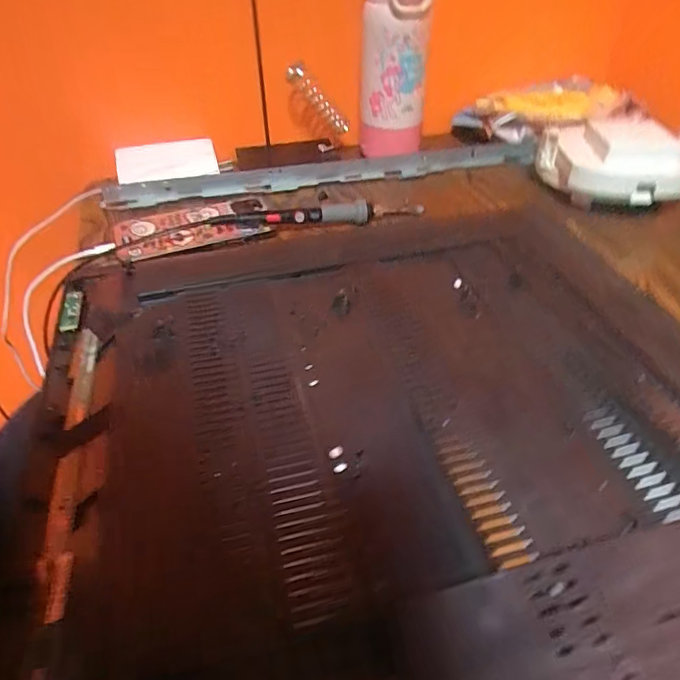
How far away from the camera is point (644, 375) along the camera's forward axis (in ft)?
0.909

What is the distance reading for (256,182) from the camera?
52.3 cm

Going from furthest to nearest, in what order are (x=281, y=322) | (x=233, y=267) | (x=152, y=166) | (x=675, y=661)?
(x=152, y=166) → (x=233, y=267) → (x=281, y=322) → (x=675, y=661)

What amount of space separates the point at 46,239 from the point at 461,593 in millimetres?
553

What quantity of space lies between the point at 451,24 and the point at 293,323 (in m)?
0.351

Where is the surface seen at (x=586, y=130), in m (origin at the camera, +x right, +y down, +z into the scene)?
(0.237, -0.202, 0.483)

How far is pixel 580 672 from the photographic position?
0.166 m

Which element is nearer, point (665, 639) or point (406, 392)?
point (665, 639)

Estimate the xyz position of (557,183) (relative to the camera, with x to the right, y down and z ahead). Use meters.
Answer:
(0.211, -0.152, 0.488)

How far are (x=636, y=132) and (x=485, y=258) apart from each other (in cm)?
19.8

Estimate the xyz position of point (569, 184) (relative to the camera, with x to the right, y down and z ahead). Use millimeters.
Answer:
(211, -143, 462)

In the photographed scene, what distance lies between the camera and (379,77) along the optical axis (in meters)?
0.480

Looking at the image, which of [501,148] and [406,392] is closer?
[406,392]

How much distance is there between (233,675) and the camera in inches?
6.98

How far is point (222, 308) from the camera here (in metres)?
0.322

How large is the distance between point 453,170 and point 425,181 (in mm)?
33

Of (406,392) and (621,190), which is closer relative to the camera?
(406,392)

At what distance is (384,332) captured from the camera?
32.8cm

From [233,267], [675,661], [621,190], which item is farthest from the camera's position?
[621,190]

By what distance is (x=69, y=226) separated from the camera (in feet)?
1.725

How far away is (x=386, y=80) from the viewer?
1.563 ft

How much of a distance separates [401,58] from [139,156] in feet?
0.898
